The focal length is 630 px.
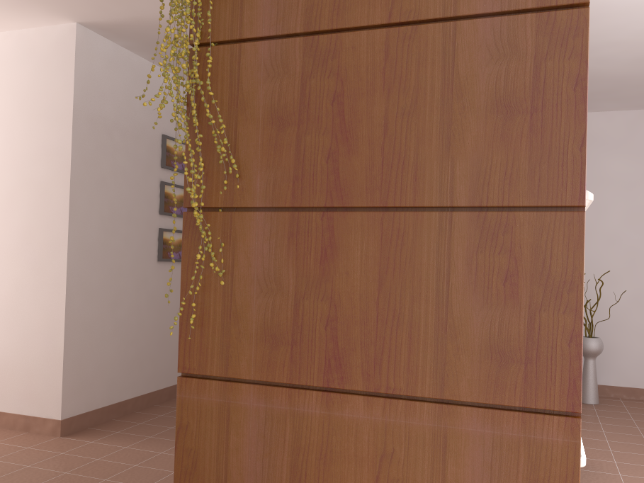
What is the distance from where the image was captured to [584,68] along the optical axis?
48.8 inches

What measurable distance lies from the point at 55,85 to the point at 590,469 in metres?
3.82

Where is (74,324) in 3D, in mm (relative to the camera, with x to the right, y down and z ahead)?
(-1517, 509, 3815)

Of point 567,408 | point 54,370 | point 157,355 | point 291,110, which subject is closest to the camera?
point 567,408

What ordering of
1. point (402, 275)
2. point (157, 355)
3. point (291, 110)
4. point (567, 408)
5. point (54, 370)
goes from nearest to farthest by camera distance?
point (567, 408)
point (402, 275)
point (291, 110)
point (54, 370)
point (157, 355)

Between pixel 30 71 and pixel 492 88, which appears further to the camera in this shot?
pixel 30 71

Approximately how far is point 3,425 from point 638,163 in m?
5.30

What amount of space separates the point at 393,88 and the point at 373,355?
576mm

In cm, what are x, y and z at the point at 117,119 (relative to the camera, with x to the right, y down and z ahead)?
(-136, -82, 419)

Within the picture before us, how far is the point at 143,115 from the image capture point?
4.46 m

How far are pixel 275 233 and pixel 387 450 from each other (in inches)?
21.1

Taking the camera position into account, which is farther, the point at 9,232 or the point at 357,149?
the point at 9,232

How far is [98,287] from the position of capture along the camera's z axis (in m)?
4.02

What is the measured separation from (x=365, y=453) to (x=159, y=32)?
1148 mm

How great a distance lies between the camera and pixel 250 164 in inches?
57.8

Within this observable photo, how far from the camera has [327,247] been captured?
1396mm

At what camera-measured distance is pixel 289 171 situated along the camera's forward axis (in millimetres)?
1434

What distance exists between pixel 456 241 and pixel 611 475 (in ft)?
8.86

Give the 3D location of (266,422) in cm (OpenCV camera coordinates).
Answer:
(-13, 41, 143)

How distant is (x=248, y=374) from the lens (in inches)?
56.9

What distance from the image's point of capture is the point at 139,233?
443 centimetres

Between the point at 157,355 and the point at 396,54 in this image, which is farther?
the point at 157,355

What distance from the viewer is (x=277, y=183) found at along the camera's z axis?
144 cm
